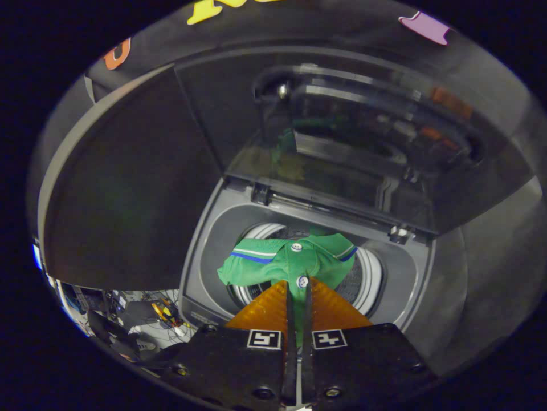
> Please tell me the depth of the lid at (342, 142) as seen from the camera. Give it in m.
0.160 metres
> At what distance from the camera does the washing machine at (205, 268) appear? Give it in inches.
10.6 inches
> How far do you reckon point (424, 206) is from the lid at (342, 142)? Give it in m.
0.147 metres
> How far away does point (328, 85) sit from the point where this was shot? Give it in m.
0.109 metres
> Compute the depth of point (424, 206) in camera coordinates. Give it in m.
0.178 metres
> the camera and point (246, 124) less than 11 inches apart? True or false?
true
